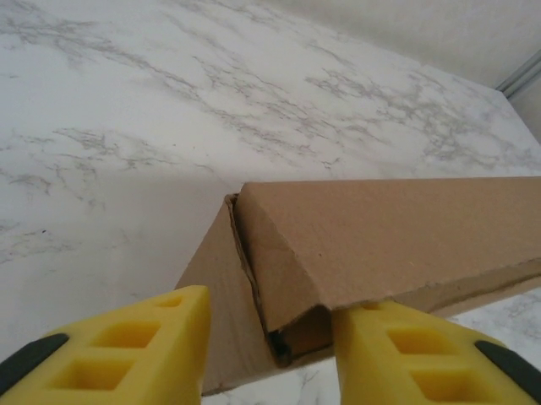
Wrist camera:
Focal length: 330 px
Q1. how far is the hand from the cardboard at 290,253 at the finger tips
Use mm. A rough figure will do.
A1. 18

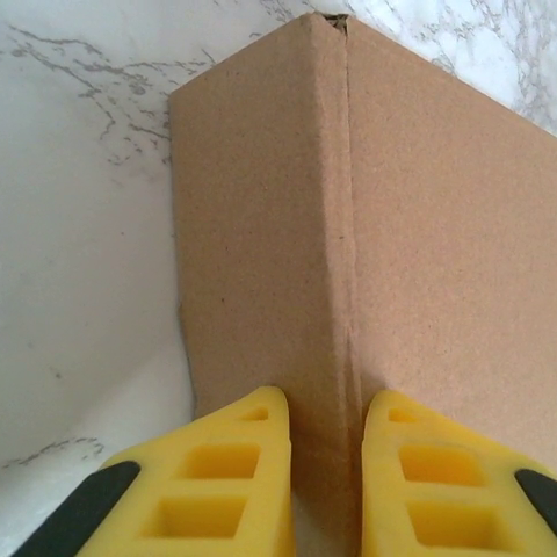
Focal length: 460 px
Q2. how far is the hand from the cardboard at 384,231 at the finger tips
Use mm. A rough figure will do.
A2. 41

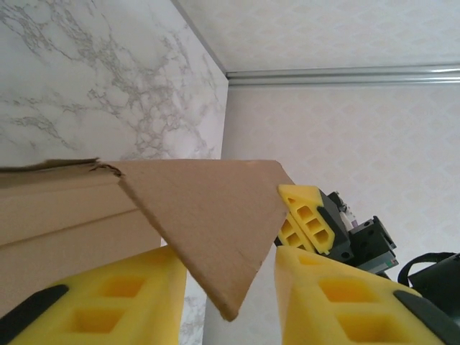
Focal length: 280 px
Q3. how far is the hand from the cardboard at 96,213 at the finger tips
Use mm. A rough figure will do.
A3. 251

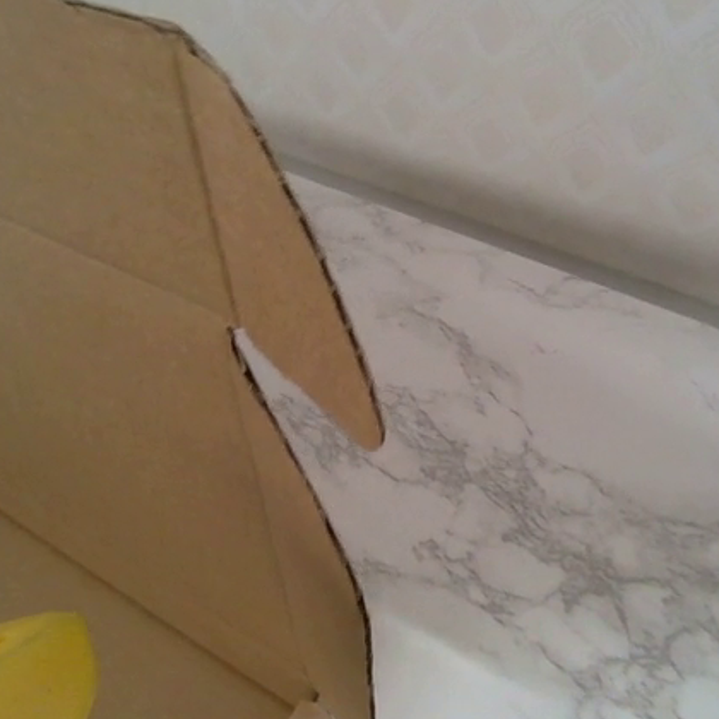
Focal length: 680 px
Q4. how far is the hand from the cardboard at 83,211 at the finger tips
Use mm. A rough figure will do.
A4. 90

